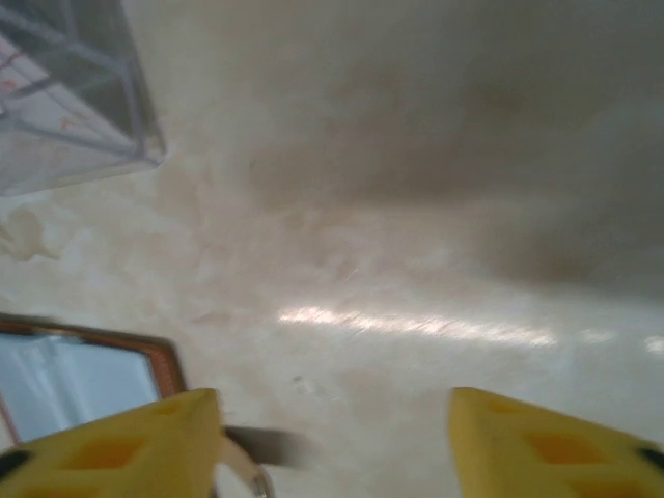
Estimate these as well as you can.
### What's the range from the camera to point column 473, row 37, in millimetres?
It's roughly 99mm from the lens.

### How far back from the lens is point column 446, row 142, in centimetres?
Estimated at 11.0cm.

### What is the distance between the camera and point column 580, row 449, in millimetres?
Point column 580, row 449 sits about 68mm away.

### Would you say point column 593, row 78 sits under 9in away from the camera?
Yep

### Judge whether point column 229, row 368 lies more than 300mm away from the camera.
Nope

